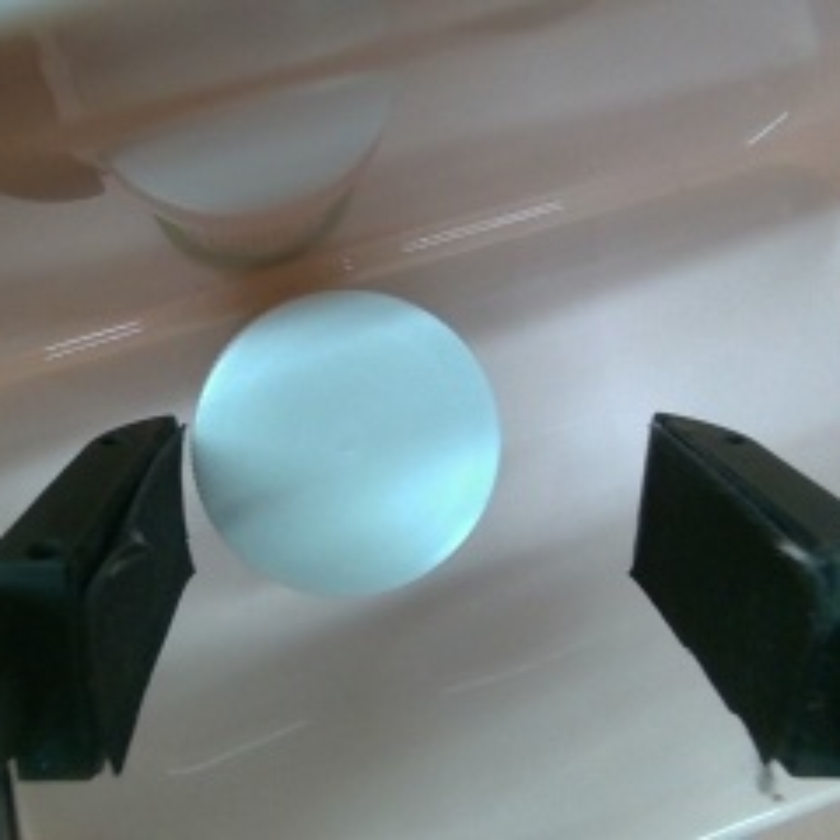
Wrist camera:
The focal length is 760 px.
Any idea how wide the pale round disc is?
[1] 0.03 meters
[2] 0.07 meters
1
